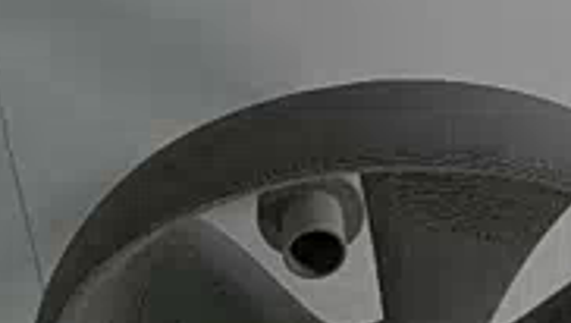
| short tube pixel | (x=312, y=227) |
